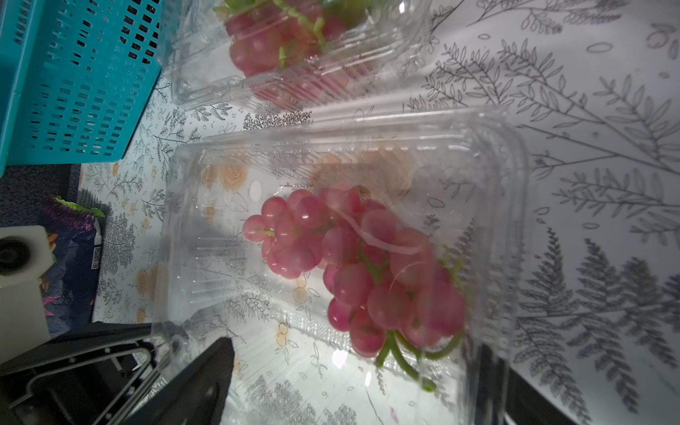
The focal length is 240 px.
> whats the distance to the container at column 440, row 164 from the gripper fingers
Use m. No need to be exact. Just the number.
0.10
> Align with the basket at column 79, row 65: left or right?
left
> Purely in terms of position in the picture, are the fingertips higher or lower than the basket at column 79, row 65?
lower
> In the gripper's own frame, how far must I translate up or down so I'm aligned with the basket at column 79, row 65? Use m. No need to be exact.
0.11 up
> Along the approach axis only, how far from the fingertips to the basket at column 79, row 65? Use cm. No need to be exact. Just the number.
23
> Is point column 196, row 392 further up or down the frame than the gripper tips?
down
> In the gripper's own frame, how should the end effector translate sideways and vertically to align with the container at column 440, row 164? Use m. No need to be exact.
0.05 to the right, then 0.05 up
